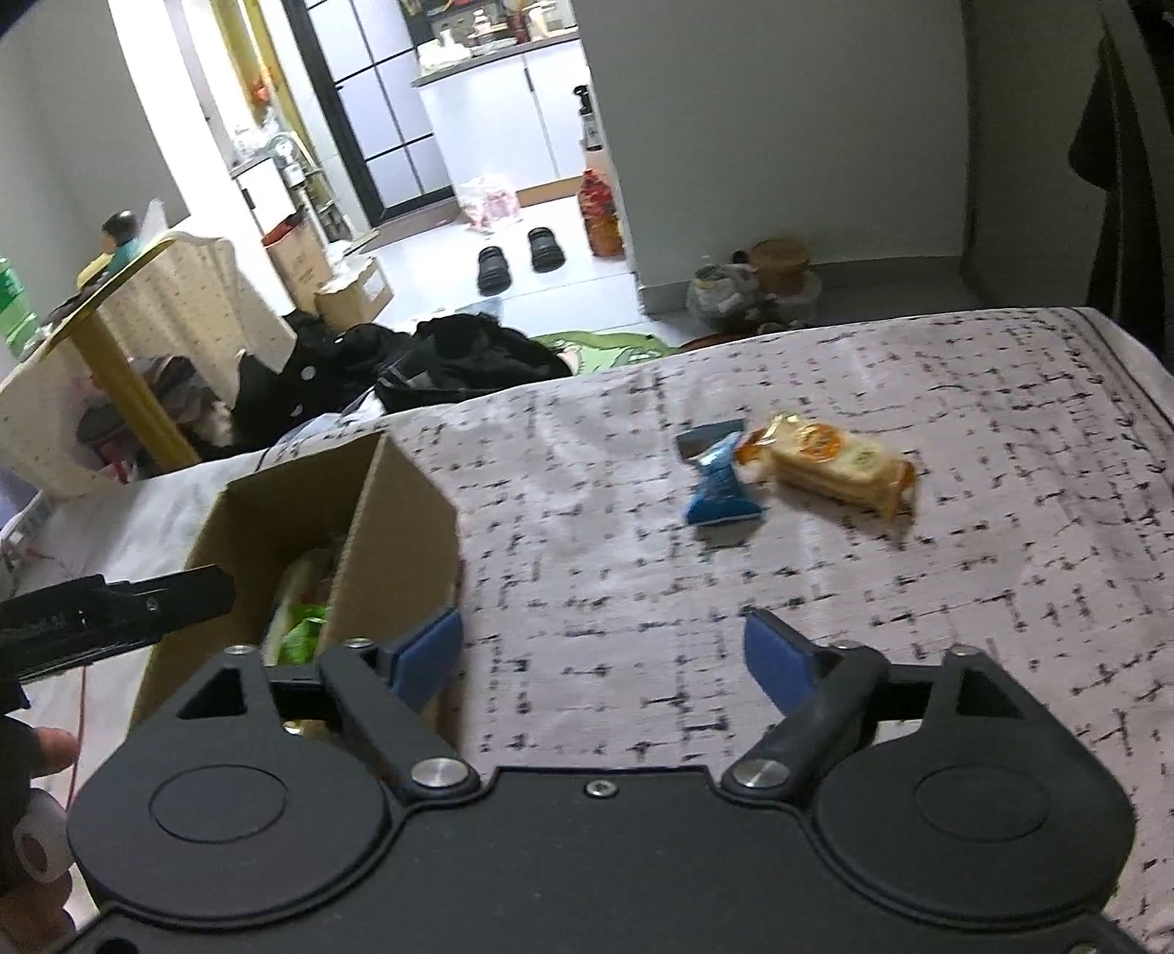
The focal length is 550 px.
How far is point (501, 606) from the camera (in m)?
0.313
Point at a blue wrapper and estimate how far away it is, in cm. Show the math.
Position in the image: (719, 501)
Edge pixels: (705, 451), (726, 522)
Size in pixels = sqrt((726 - 705)**2 + (522 - 451)**2) = 74 px
Actual size ~ 4.2 cm
Distance from the camera = focal length * actual size / size in pixels = 550 * 4.2 / 74 = 31.2 cm
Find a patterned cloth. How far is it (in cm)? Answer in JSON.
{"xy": [601, 610], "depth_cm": 29.9}
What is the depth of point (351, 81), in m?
2.136
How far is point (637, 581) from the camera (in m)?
0.307
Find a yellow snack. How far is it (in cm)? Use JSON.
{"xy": [813, 455], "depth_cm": 30.1}
